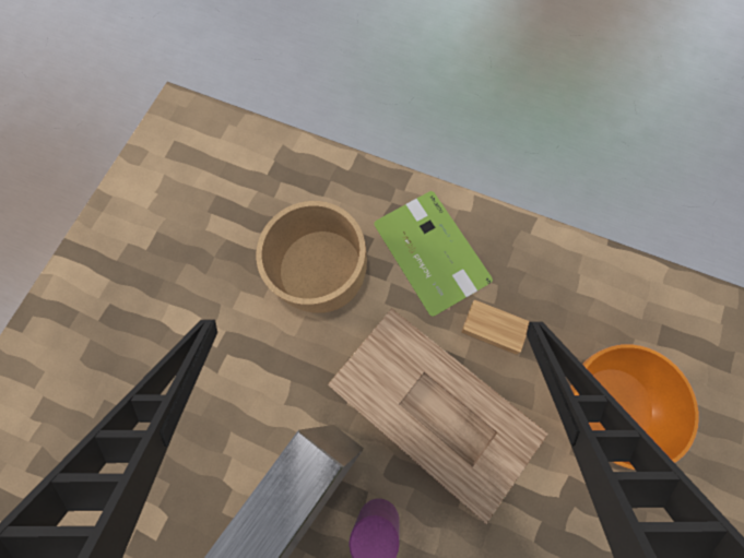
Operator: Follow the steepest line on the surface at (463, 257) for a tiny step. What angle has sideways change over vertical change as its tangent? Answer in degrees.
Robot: 90
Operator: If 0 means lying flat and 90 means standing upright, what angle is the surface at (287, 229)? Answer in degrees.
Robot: 87
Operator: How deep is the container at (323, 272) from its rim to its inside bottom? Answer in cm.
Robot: 4.1
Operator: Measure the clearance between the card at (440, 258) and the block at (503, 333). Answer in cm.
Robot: 0.6
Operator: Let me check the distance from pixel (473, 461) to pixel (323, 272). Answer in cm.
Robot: 16.5
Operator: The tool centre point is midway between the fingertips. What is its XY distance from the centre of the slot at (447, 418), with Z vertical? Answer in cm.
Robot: 4.4
